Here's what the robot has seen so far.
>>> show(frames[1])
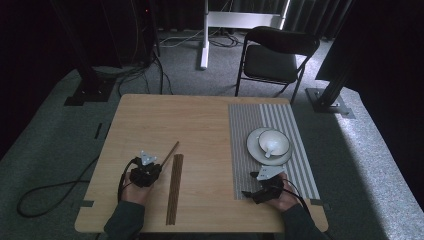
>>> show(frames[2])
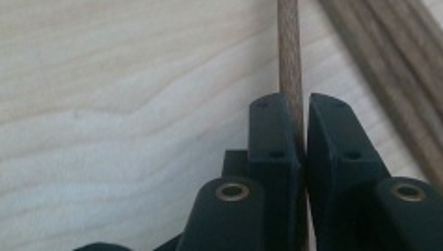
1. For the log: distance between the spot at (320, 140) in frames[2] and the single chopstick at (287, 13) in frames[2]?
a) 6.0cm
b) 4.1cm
a) 6.0cm
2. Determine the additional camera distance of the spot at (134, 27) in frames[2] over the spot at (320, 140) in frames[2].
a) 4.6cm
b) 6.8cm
b) 6.8cm
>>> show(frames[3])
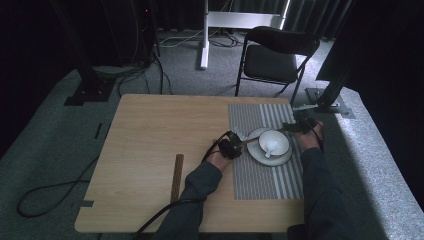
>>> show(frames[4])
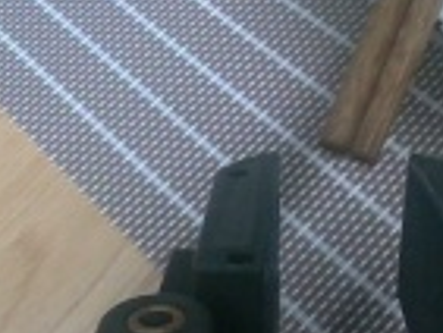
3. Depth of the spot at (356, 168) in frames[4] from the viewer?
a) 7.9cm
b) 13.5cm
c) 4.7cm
b) 13.5cm
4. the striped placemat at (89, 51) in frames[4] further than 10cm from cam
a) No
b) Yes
b) Yes
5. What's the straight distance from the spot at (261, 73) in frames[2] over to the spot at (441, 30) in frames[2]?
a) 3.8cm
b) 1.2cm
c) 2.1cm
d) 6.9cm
d) 6.9cm
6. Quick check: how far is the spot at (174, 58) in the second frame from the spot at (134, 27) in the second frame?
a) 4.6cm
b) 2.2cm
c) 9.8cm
b) 2.2cm
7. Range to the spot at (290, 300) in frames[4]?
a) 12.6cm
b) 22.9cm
a) 12.6cm
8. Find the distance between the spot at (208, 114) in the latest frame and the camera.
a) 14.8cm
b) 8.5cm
a) 14.8cm
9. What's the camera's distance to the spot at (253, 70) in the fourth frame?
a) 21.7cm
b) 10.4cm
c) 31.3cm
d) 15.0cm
d) 15.0cm
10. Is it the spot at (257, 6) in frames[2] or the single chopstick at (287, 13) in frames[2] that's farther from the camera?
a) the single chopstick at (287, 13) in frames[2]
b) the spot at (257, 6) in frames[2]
b) the spot at (257, 6) in frames[2]
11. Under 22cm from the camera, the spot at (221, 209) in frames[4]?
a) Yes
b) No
a) Yes
